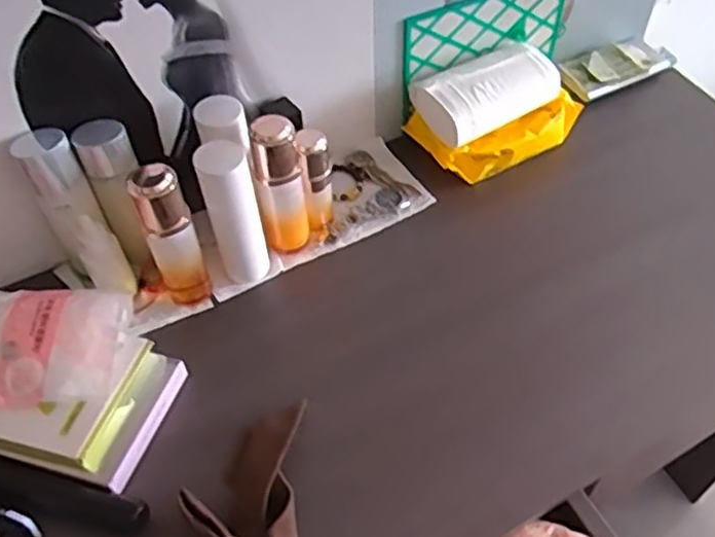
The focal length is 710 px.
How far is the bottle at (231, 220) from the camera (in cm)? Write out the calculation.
Opposite edges: (215, 140), (248, 284)
Actual size ≈ 14.0 cm
Apparent size = √((248 - 215)² + (284 - 140)²) = 148 px
Distance = focal length × actual size / apparent size = 710 × 14.0 / 148 = 67.2 cm
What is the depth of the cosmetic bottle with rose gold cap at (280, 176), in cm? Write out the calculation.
Opposite edges: (270, 115), (289, 253)
Actual size ≈ 13.7 cm
Apparent size = √((289 - 270)² + (253 - 115)²) = 139 px
Distance = focal length × actual size / apparent size = 710 × 13.7 / 139 = 70.0 cm
